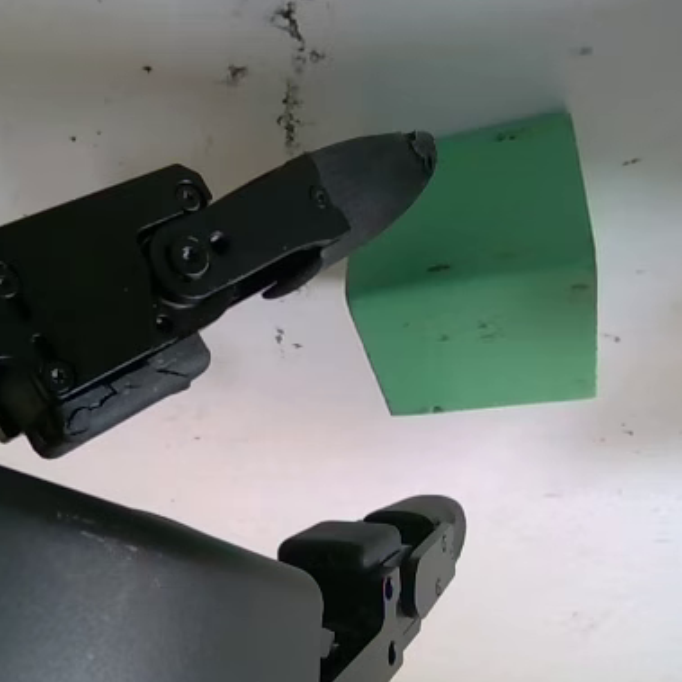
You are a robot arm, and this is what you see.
[INFO] the green block physical width: 45 mm
[INFO] sensor-to-green block distance: 132 mm
